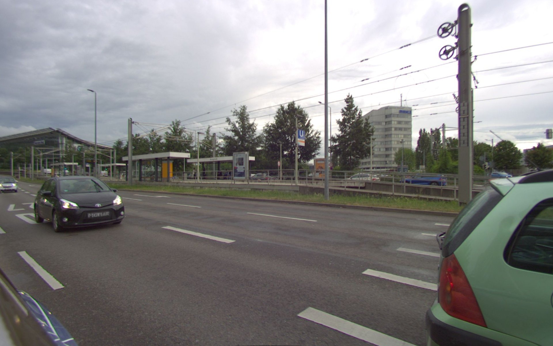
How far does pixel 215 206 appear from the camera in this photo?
1339 cm

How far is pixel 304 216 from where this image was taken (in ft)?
32.4

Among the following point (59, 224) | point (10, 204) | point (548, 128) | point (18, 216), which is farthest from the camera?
point (548, 128)

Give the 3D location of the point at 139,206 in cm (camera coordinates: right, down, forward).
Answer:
(-663, 166, 1435)

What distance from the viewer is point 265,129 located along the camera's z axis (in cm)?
4714

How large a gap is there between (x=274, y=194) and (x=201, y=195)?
5374mm

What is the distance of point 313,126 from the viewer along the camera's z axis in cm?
4729

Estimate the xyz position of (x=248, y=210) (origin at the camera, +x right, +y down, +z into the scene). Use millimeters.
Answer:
(-969, 1527, 11905)

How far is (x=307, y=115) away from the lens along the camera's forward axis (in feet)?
152

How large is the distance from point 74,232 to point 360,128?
35.5 m

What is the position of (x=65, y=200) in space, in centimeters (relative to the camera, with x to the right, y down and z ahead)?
(-565, 76, 786)

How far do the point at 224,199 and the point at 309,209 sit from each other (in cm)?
631

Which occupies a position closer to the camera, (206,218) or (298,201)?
(206,218)

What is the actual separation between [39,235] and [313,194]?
1164cm

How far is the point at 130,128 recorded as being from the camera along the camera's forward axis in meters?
30.5

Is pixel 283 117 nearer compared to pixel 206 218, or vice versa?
pixel 206 218

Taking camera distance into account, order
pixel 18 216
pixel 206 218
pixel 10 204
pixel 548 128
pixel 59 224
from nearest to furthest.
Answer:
pixel 59 224 < pixel 206 218 < pixel 18 216 < pixel 10 204 < pixel 548 128

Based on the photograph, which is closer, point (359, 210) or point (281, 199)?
point (359, 210)

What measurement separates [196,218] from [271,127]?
38822 mm

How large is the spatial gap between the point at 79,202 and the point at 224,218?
4177 mm

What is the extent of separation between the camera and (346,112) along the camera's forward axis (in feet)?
133

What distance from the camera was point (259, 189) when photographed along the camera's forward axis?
18.5 m

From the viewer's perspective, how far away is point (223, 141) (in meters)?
54.3
